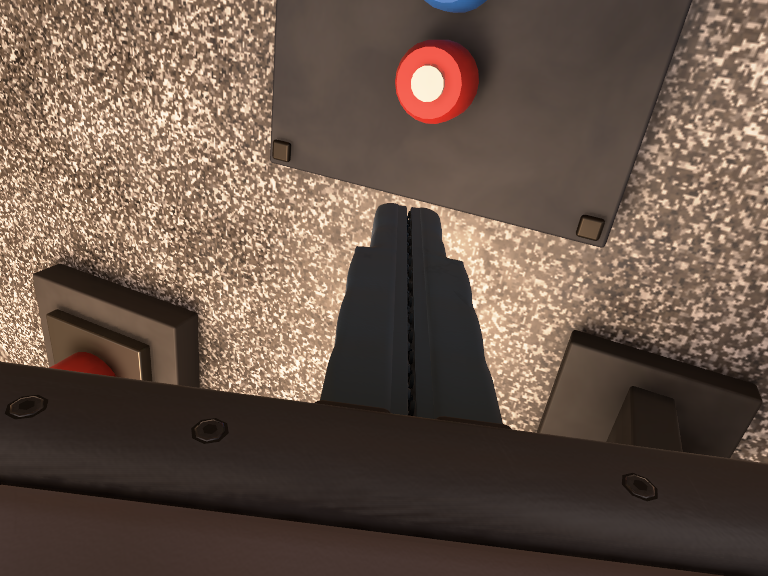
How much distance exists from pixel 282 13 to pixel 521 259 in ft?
0.63

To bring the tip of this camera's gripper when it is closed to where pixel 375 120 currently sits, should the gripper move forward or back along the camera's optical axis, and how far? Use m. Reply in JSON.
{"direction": "forward", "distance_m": 0.088}

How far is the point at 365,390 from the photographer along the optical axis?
3.94 inches

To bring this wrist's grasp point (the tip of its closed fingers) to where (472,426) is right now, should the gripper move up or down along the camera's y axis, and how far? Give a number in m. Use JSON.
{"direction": "down", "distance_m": 0.041}

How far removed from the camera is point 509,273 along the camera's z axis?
326 millimetres

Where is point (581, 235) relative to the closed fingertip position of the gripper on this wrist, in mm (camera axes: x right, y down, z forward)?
(93, -6, 67)

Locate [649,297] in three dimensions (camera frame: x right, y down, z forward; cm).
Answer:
(14.8, 0.5, 30.0)

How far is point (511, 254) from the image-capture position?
0.32 metres

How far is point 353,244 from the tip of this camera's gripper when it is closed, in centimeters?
15.4

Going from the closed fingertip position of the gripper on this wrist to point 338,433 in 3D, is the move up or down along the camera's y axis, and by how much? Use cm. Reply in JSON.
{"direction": "down", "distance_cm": 4.0}

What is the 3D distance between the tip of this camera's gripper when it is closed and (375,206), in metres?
0.14

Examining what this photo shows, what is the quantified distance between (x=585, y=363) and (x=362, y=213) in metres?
0.16

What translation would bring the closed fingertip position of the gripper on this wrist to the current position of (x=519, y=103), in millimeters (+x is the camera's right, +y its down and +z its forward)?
(59, -70, 57)

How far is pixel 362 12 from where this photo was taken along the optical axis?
27.6 cm

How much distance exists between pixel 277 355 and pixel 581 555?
0.38 metres

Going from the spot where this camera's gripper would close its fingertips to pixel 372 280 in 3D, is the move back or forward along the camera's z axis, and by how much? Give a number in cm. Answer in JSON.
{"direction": "back", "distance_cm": 6.6}

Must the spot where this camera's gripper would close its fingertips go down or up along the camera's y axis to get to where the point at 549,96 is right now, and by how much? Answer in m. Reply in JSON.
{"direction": "up", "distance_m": 0.071}

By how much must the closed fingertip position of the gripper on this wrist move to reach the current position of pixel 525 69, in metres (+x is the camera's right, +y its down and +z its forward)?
(0.060, -0.084, 0.050)

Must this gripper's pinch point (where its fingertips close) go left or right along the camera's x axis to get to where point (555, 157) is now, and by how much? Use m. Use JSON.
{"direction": "right", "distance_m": 0.077}

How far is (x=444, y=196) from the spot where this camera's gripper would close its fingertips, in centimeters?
9.8
